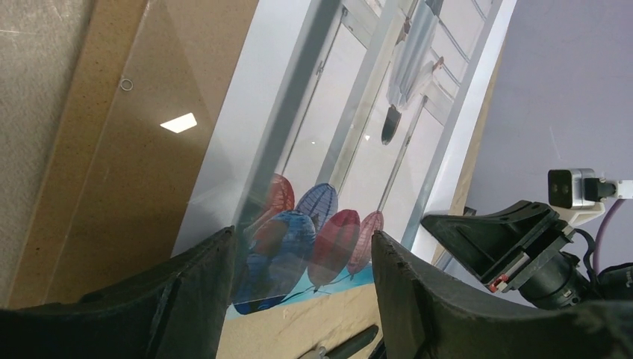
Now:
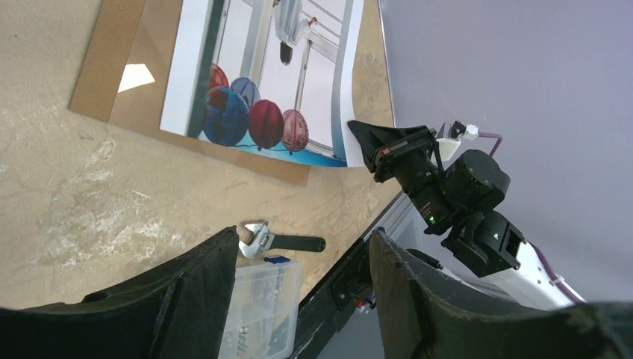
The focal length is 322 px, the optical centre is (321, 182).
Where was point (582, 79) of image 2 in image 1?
out of view
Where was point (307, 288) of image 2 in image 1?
out of view
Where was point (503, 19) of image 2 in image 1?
out of view
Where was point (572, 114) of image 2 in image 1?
out of view
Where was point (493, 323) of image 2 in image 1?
on the gripper
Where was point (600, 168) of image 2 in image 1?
out of view
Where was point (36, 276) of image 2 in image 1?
out of view
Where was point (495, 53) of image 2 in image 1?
out of view
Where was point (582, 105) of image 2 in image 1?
out of view
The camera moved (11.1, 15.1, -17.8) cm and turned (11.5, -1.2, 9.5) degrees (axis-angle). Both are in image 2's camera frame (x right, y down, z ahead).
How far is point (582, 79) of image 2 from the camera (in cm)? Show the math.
Same point in image 1: out of view, so can't triangulate
Estimated depth ≈ 53.6 cm
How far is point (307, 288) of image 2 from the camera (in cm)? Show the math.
Same point in image 1: out of view, so can't triangulate
Estimated depth ≈ 53.1 cm
